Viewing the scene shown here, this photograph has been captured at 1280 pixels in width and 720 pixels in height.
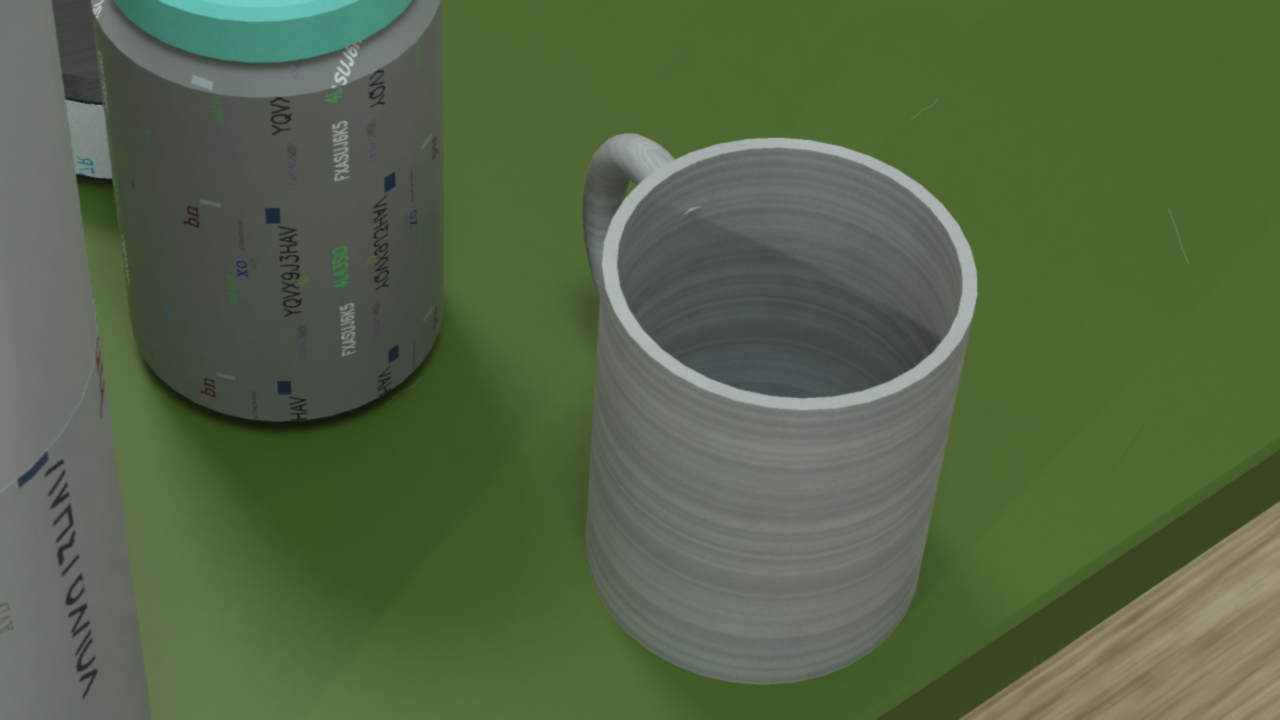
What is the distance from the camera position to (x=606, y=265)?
0.563 metres

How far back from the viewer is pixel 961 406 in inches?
26.23

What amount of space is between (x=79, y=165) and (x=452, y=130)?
0.096 meters

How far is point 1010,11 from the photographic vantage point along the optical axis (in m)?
0.765

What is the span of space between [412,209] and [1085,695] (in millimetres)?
1076

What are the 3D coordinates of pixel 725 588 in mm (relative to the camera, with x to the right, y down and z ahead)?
(18, 48, 585)

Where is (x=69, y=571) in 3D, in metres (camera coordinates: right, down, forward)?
(-0.096, 0.036, 0.467)

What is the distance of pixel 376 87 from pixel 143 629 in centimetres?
13.2

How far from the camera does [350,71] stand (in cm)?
57.3

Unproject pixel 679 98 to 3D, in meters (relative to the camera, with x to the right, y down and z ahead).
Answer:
(0.010, -0.069, 0.734)

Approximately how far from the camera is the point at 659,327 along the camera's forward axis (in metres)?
0.618

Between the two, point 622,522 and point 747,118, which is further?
point 747,118

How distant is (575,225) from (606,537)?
121 mm

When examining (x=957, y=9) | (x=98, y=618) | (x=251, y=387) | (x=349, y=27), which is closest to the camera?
(x=98, y=618)

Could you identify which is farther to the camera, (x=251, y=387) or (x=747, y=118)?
(x=747, y=118)

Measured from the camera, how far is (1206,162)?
28.66 inches

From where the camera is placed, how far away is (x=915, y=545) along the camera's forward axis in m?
0.601

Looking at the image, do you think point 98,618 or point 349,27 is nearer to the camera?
point 98,618

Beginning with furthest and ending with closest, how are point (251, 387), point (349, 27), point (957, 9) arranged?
point (957, 9), point (251, 387), point (349, 27)

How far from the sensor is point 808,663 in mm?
605

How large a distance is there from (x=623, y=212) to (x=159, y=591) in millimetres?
139

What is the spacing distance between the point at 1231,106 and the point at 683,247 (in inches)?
8.26

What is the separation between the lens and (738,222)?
605mm
